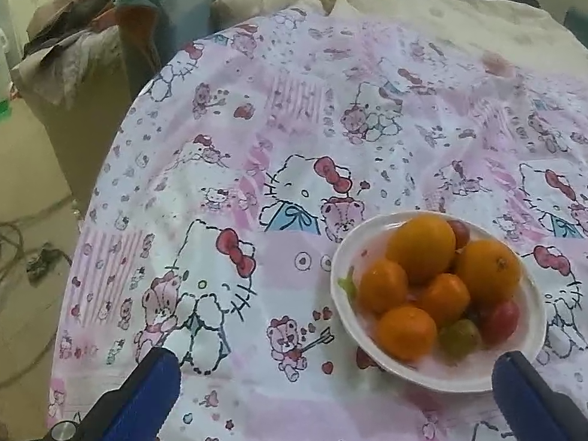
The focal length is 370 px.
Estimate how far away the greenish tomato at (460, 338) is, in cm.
30.1
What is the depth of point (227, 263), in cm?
29.1
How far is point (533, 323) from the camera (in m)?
0.289
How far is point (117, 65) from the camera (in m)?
0.557
